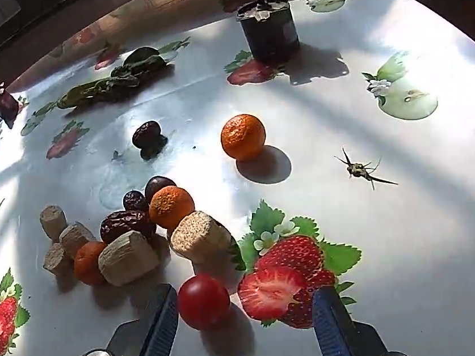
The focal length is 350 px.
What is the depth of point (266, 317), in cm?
18.2
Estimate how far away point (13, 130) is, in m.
0.55
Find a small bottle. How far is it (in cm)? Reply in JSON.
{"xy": [1, 102], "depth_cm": 60.3}
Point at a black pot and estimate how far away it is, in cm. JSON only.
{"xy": [268, 29], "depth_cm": 33.0}
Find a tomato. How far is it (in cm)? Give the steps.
Position in the image: (203, 301)
Endpoints: (190, 278), (216, 326)
Size in the image = √((216 − 190)² + (326 − 278)²) = 55 px
Real size ≈ 2.9 cm
Depth = focal length × real size ÷ size in the image = 350 × 2.9 ÷ 55 = 18.5 cm
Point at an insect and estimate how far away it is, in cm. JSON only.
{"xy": [356, 168], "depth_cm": 22.5}
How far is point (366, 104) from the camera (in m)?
0.27
